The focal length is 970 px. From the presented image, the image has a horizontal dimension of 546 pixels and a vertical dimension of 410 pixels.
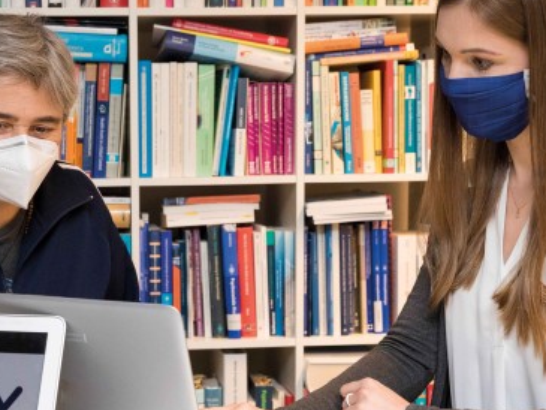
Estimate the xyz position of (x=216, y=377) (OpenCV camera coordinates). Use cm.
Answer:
(-17, 52, 290)

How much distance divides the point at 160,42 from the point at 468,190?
140 cm

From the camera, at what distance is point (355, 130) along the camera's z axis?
280cm

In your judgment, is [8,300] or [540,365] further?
[540,365]

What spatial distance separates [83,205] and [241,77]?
107cm

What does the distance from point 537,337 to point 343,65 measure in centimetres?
154

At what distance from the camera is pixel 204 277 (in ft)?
9.07

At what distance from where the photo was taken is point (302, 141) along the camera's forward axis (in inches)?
108

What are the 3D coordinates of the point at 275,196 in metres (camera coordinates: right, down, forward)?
(0.01, -0.03, 3.04)

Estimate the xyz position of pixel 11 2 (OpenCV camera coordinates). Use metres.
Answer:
(-0.72, -0.56, 2.64)

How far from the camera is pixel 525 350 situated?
1461 millimetres

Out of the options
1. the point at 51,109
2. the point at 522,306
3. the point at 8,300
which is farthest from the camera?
the point at 51,109

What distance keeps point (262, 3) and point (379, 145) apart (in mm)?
528

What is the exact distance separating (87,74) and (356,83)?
2.50 feet

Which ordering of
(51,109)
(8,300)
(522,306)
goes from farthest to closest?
(51,109), (522,306), (8,300)

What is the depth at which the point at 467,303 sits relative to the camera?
152cm

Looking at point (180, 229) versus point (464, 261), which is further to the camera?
point (180, 229)

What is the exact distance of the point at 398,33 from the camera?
2839 mm

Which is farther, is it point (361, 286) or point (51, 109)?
point (361, 286)

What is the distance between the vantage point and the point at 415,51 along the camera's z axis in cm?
282

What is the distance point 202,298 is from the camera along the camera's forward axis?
277cm

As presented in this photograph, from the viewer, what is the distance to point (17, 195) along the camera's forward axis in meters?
1.72

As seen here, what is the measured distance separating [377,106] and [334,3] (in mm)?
321
